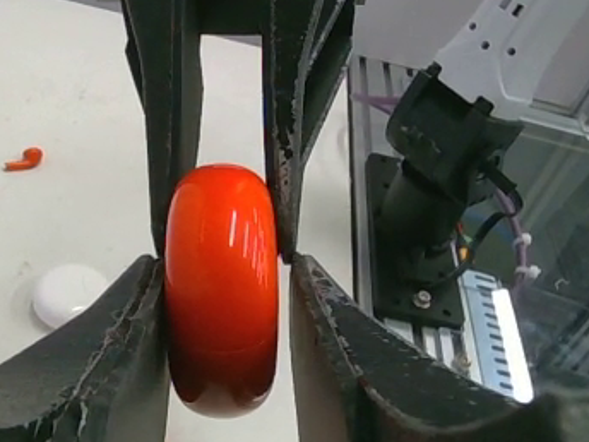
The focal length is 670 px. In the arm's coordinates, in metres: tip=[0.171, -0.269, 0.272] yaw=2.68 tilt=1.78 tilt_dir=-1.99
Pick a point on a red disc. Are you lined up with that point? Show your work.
Red disc: pixel (220, 242)
Going straight down, the gripper lands: below the image
Gap right in the image ≈ -0.007 m
Gap up in the image ≈ -0.022 m (as if seen from straight overhead; perspective puts the point's pixel above the landing spot)
Image right, in the arm's axes = (cos(yaw), sin(yaw)) = (cos(2.68), sin(2.68)) = (-0.895, 0.445)
Image up, in the arm's axes = (-sin(yaw), cos(yaw)) = (-0.445, -0.895)
Move = gap right * image right + gap up * image up = -0.007 * (-0.895, 0.445) + (-0.022) * (-0.445, -0.895) = (0.016, 0.017) m
Goal = tip + move = (0.171, -0.269) + (0.016, 0.017) = (0.187, -0.252) m
Distance to move = sqrt(0.016^2 + 0.017^2) = 0.023 m
Lined up (within 0.02 m)? 0.023 >= 0.02, so no
